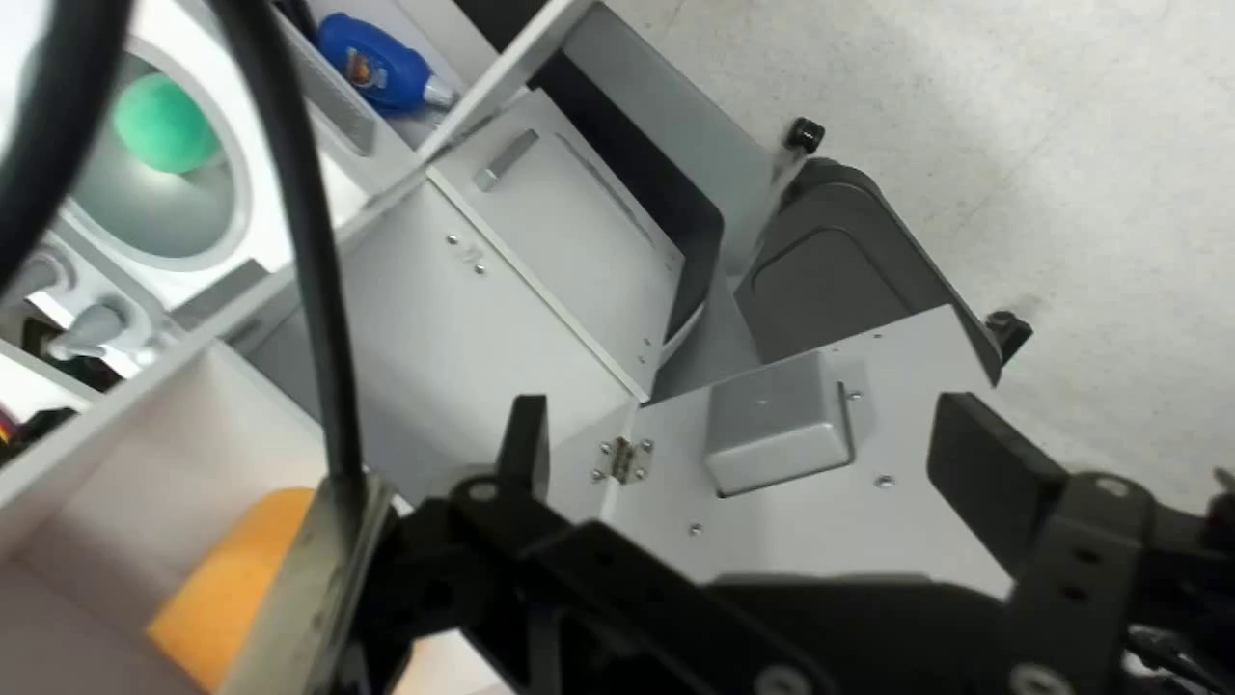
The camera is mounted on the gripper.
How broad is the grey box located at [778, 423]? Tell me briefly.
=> Looks like 86 mm.
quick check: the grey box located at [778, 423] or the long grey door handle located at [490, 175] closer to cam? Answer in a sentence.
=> Pretty sure it's the grey box.
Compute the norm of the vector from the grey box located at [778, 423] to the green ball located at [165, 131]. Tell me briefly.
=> Around 432 mm.
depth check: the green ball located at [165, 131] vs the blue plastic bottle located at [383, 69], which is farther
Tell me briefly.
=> The blue plastic bottle, I'd say.
